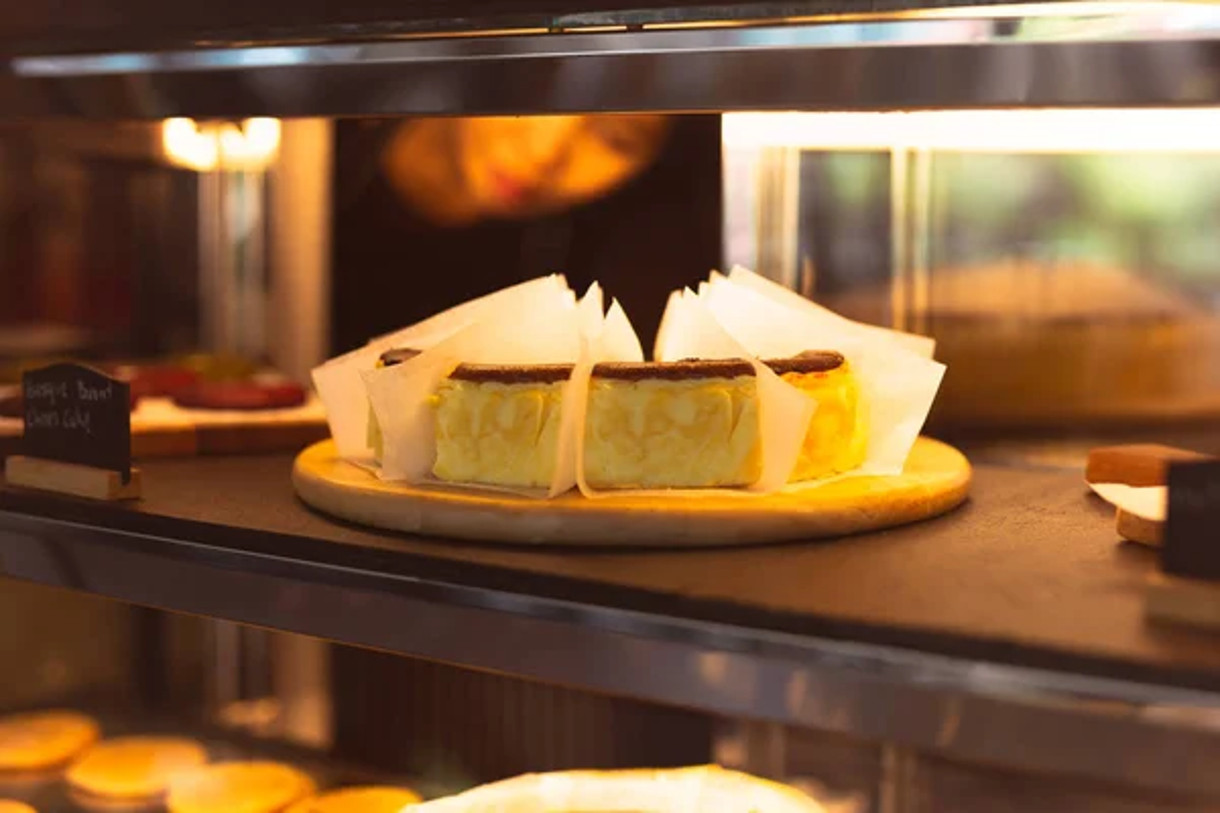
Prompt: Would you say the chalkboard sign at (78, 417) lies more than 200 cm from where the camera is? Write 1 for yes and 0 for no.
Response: 0

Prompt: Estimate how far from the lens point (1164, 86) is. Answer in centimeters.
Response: About 89.7 cm.

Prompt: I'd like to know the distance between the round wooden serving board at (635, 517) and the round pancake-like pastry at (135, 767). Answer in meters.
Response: About 0.475 m.

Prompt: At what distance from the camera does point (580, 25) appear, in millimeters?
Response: About 1017 mm.

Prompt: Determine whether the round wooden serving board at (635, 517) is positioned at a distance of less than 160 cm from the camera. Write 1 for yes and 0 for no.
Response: 1

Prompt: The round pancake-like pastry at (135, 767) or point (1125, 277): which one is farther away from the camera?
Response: Point (1125, 277).

